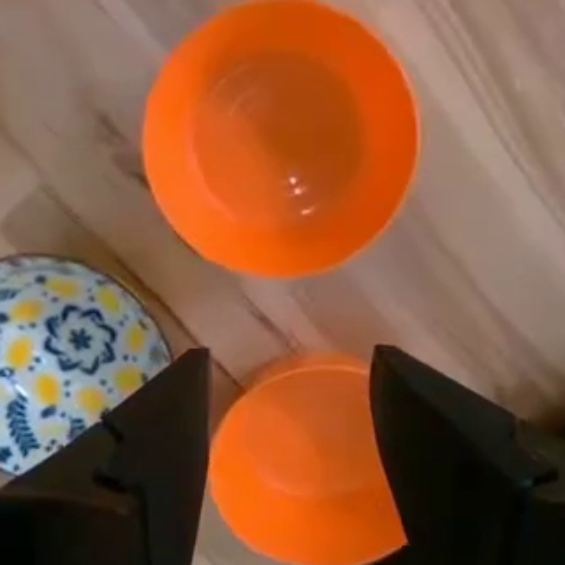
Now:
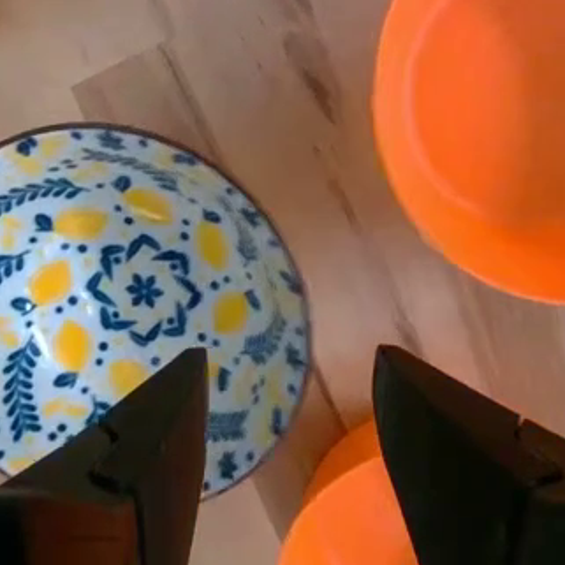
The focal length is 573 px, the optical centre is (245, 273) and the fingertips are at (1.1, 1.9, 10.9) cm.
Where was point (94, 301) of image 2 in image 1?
[51, 356]
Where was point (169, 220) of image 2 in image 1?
[79, 292]
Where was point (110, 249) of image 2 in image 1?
[50, 320]
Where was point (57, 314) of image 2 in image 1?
[30, 371]
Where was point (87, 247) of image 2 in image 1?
[35, 323]
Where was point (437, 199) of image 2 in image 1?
[235, 229]
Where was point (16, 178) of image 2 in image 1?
out of view
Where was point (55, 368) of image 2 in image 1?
[39, 406]
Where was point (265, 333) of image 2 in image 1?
[156, 344]
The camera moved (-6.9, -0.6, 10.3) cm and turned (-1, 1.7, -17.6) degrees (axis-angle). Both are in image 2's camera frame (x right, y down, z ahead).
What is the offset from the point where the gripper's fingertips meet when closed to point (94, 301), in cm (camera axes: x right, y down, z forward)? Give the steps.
Match in image 1: (51, 356)
Lens distortion: small
With the camera's turn undone = (51, 356) rotated by (1, -1.7, 17.6) degrees = (18, 281)
Shift in x = 18 - 94 = -76 px
Pixels from centre = 18 - 245 = -227 px
Depth = (focal length * move right - pixels from centre * move ahead) / shift = (573 * (-6.9) - (-227) * 10.3) / (-76) = (-3953.7 - (-2338.1)) / (-76) = -1615.6 / (-76) = 21.3 cm
Right of the camera = (x - centre x) * depth / focal length = (94 - 245) * 21.3 / 573 = -5.6 cm
Down from the camera = (y - centre y) * depth / focal length = (301 - 273) * 21.3 / 573 = 1.0 cm
Offset = (right, down, depth) - fingertips = (-5.6, 1.0, 21.3) - (1.1, 1.9, 10.9) = (-6.7, -0.9, 10.4) cm
Between the fingers? no
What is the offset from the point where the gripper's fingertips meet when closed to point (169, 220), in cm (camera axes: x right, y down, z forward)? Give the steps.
Match in image 1: (79, 292)
Lens distortion: small
With the camera's turn undone = (79, 292) rotated by (1, -1.7, 17.6) degrees = (64, 228)
Shift in x = 64 - 169 = -105 px
Pixels from centre = 64 - 245 = -181 px
Depth = (focal length * move right - pixels from centre * move ahead) / shift = (573 * (-6.9) - (-181) * 10.3) / (-105) = (-3953.7 - (-1864.3)) / (-105) = -2089.4 / (-105) = 19.9 cm
Right of the camera = (x - centre x) * depth / focal length = (169 - 245) * 19.9 / 573 = -2.6 cm
Down from the camera = (y - centre y) * depth / focal length = (220 - 273) * 19.9 / 573 = -1.8 cm
Offset = (right, down, depth) - fingertips = (-2.6, -1.8, 19.9) - (1.1, 1.9, 10.9) = (-3.7, -3.7, 9.0) cm
Between the fingers? no
